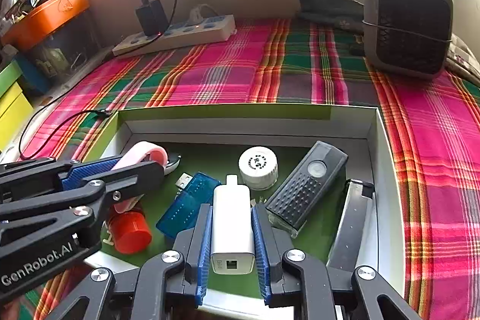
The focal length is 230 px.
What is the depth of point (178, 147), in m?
0.212
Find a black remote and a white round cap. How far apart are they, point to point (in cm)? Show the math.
Black remote: at (307, 188), depth ≈ 13.5 cm
White round cap: at (258, 164), depth ≈ 15.9 cm
Difference across the image ≈ 3.1 cm
Depth difference = 15.9 - 13.5 = 2.4 cm
Distance = √(difference across the image² + depth difference²) = √(3.1² + 2.4²) = 3.9 cm
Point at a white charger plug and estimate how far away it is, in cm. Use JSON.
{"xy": [233, 224], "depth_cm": 10.4}
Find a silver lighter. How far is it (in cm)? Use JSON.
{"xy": [353, 221], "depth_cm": 12.8}
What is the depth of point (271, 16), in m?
0.399
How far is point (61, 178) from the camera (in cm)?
11.2
